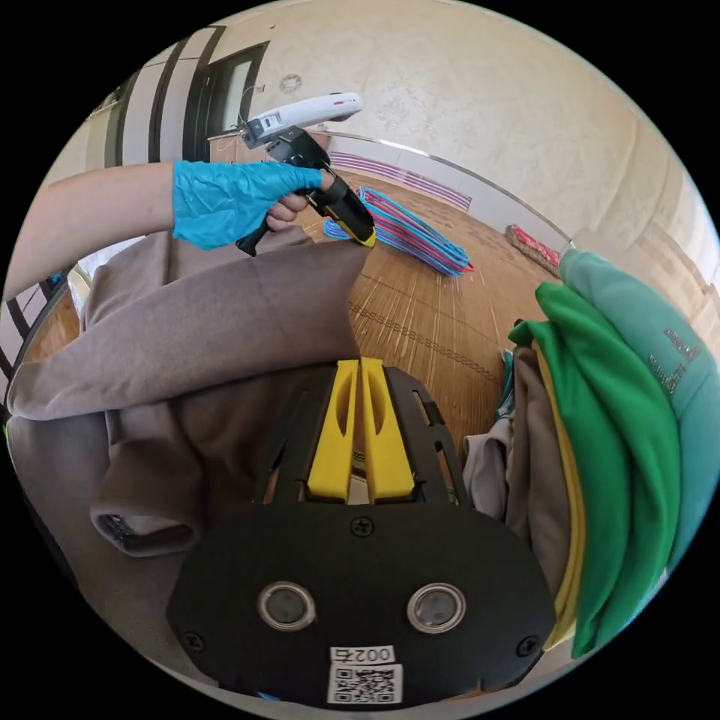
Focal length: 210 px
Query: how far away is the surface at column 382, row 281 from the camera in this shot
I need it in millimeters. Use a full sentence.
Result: The distance between the lens and the surface at column 382, row 281 is 360 mm.
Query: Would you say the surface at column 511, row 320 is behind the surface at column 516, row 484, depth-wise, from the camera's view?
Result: Yep
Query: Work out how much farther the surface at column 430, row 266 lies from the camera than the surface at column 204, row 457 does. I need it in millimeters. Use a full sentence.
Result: Along the optical axis, the surface at column 430, row 266 is offset behind the surface at column 204, row 457 by 329 mm.
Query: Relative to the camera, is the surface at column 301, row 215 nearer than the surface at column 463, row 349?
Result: Nope
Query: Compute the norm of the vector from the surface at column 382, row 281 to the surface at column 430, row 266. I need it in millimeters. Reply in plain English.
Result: Straight-line distance, the surface at column 382, row 281 to the surface at column 430, row 266: 186 mm.
